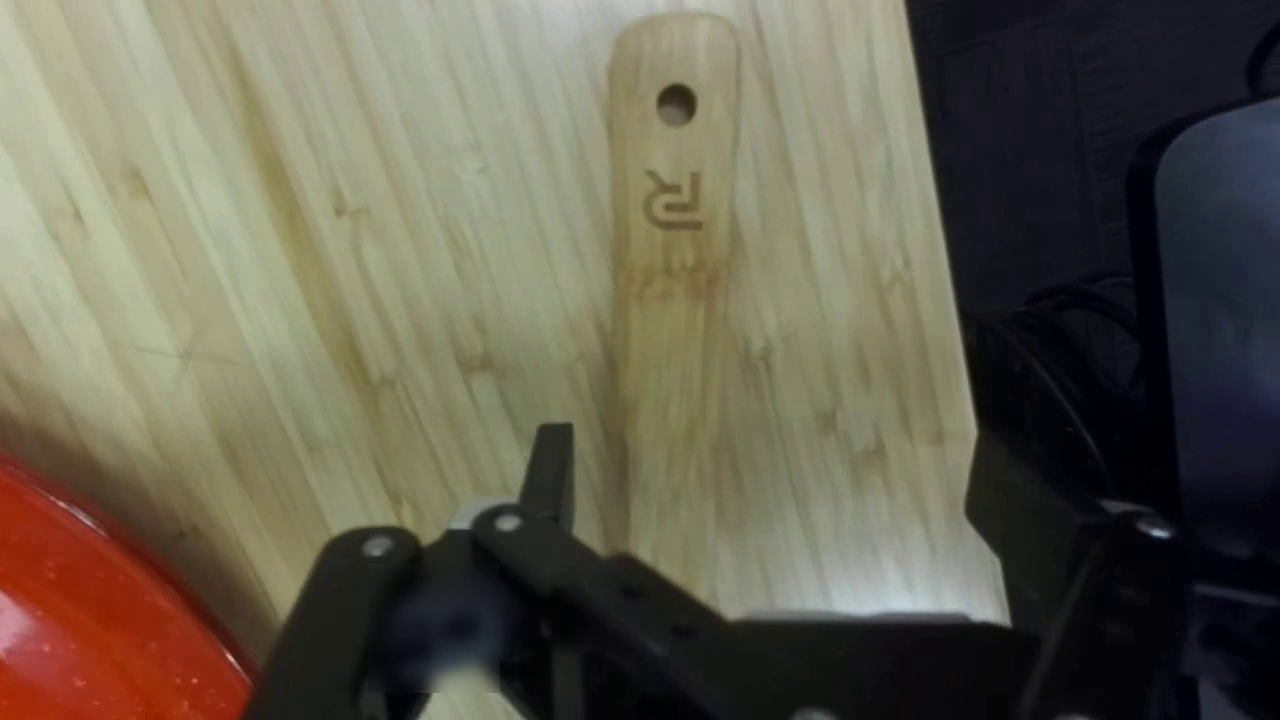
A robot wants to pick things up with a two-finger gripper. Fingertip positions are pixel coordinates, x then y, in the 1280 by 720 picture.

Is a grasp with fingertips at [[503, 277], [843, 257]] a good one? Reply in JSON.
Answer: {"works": true}

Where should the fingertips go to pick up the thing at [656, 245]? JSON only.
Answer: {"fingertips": [[564, 337], [776, 337]]}

